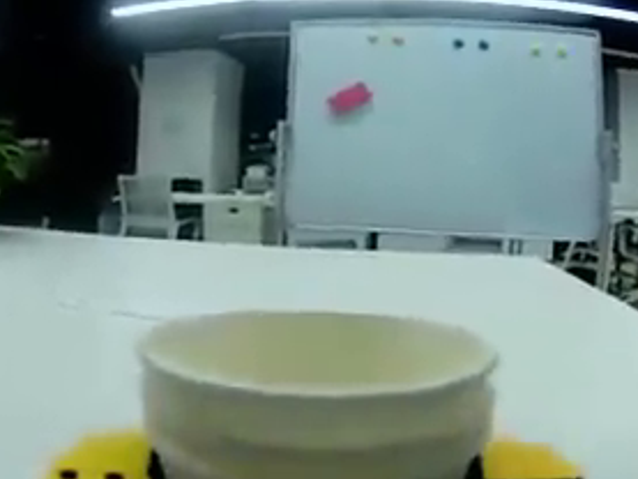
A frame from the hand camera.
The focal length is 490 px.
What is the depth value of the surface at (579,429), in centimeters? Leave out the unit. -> 27.8
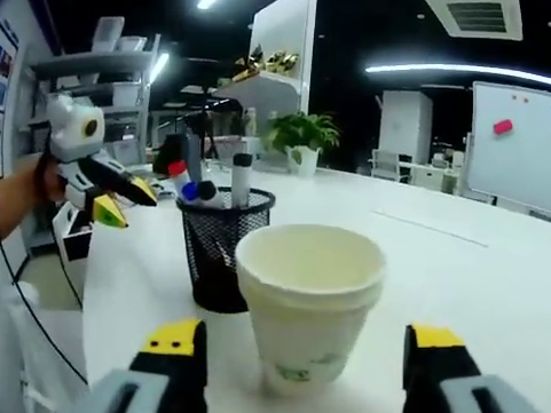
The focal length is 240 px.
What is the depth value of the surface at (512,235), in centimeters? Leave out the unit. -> 38.0
